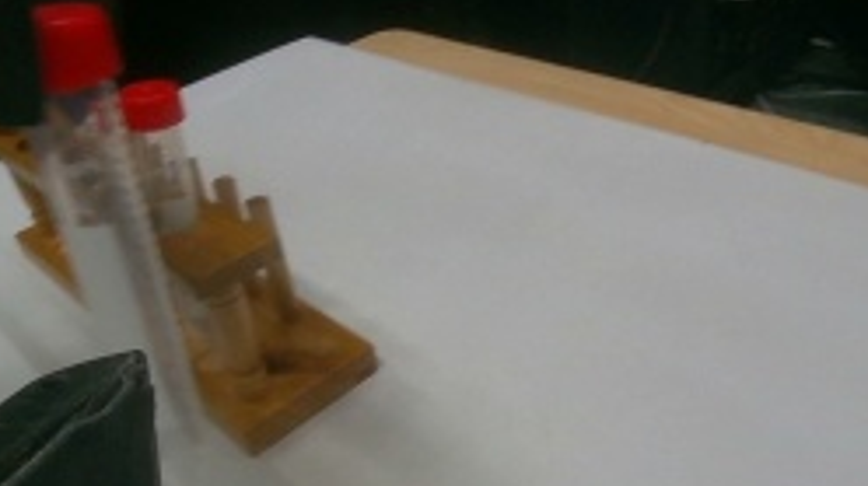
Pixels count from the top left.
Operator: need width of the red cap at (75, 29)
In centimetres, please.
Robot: 1.3 centimetres.
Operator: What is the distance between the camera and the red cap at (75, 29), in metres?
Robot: 0.127 metres.
